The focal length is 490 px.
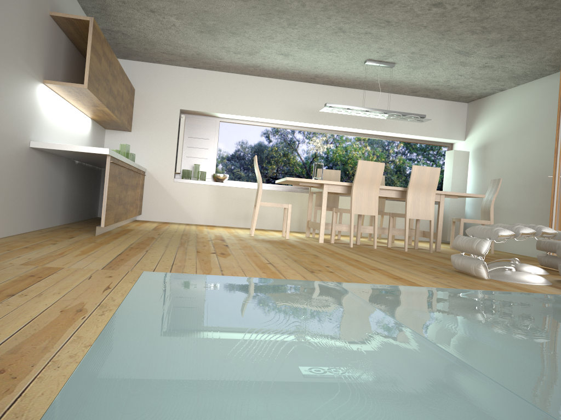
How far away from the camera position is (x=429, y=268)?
4.05m

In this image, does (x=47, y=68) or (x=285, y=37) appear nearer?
(x=47, y=68)

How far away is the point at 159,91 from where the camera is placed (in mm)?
7558

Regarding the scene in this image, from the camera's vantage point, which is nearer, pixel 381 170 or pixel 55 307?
pixel 55 307

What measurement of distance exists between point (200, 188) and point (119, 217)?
2439 millimetres

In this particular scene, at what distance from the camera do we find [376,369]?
1.36 meters

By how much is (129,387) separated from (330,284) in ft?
5.91

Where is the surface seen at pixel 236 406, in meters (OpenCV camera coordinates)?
(-0.09, 0.45, 1.05)

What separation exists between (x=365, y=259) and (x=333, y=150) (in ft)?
14.2

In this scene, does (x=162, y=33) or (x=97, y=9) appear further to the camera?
(x=162, y=33)

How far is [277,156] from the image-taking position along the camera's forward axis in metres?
8.32

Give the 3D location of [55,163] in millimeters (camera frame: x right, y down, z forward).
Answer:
(-2306, -325, 4978)

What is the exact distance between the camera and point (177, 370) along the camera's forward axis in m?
1.23

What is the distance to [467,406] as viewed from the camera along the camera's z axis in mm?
1148

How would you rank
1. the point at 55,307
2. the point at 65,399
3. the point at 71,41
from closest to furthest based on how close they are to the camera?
the point at 65,399, the point at 55,307, the point at 71,41

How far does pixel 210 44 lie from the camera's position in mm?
6389

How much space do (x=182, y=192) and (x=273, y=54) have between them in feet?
8.41

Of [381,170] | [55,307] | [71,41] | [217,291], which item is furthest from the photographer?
[381,170]

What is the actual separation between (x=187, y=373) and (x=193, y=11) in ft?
15.8

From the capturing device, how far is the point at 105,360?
4.13ft

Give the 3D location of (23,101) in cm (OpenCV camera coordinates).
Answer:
(-209, -76, 394)

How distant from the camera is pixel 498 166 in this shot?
7428 mm

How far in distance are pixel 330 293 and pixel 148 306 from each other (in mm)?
980
